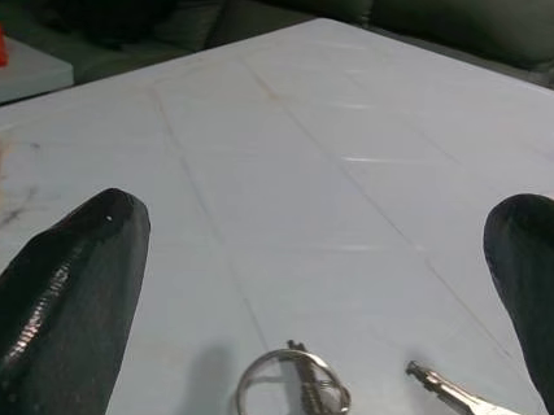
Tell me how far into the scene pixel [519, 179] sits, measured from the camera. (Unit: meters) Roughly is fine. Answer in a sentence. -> It's 0.43 m away.
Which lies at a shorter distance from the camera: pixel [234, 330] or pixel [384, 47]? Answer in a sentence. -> Pixel [234, 330] is the nearer one.
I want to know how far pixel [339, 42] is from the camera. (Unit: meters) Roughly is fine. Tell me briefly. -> Roughly 0.74 m from the viewpoint.
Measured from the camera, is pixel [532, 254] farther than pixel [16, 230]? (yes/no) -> No
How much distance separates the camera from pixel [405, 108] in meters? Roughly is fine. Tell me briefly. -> Somewhere near 0.53 m.
